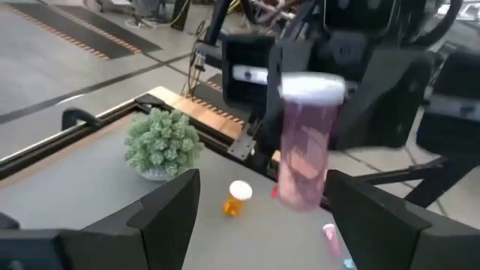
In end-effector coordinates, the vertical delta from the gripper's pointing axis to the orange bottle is 21.8 cm down.
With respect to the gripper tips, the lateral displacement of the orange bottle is 2.2 cm left.
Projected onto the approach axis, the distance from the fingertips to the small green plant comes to 29.1 cm.
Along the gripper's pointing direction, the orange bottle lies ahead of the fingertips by 30.5 cm.
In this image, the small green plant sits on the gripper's left.
